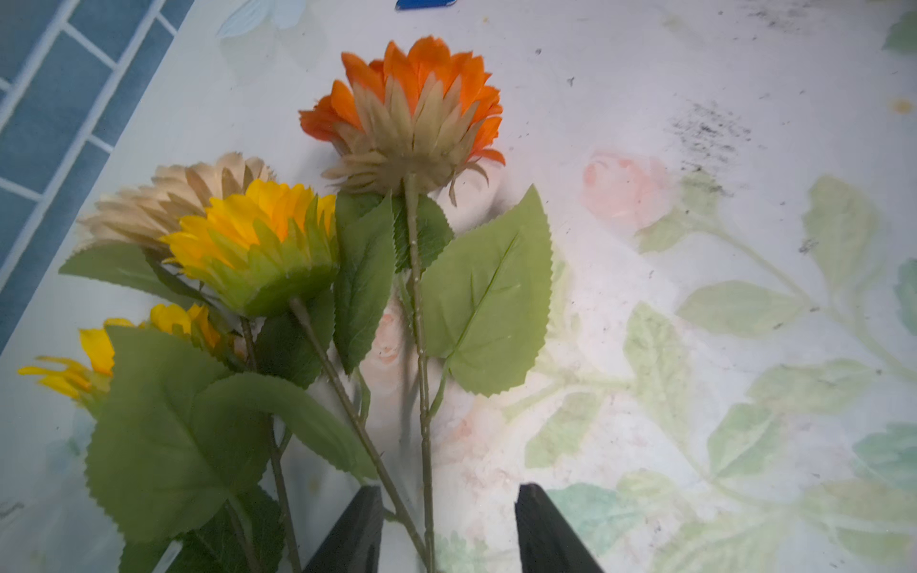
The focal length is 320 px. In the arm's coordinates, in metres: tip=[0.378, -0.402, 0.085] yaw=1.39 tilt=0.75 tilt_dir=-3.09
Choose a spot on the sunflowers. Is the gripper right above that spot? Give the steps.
Sunflowers: at (412, 115)
Going straight down, the gripper lands at: (477, 450)
Offset right in the image ≈ -0.012 m
Offset up in the image ≈ 0.119 m
Image right, in the arm's axes = (cos(yaw), sin(yaw)) = (cos(1.39), sin(1.39)) = (0.180, 0.984)
Image up, in the arm's axes = (-sin(yaw), cos(yaw)) = (-0.984, 0.180)
Move = offset right × image right + offset up × image up = -0.012 × (0.180, 0.984) + 0.119 × (-0.984, 0.180) = (-0.119, 0.010) m
New position = tip + move = (0.378, -0.402) + (-0.119, 0.010) = (0.259, -0.392) m
Length of the move = √((-0.119)² + 0.010²) = 0.119 m
Lined up (within 0.02 m)? 0.119 ≥ 0.02, so no
